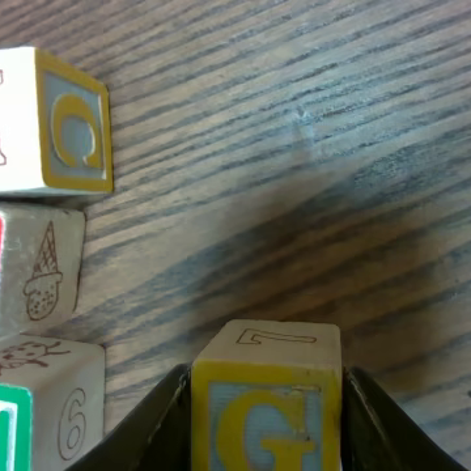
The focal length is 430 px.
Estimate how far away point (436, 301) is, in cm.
10.4
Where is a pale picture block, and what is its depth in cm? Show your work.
Pixel: (266, 368)
Edge pixels: (191, 395), (340, 395)
Span in the image = 340 - 191 = 149 px
Real span ~ 2.8 cm
Distance from the camera = focal length * real span / span in the image = 430 * 2.8 / 149 = 8.1 cm
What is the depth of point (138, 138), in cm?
11.4
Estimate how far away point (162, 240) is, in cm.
11.5
